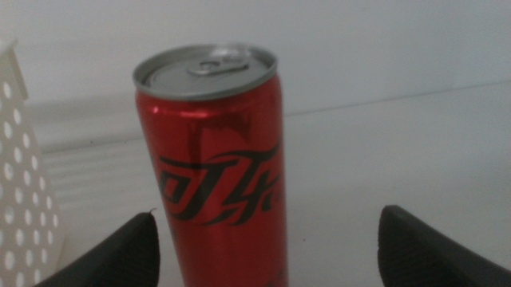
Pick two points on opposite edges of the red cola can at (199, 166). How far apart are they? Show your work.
Actual size ≈ 5.3 cm
Endpoints: (154, 169), (283, 163)
Apparent size = sqrt((283 - 154)^2 + (169 - 163)^2) = 129 px
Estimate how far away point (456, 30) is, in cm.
41.0
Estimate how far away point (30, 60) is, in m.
0.334
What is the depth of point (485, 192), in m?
0.296
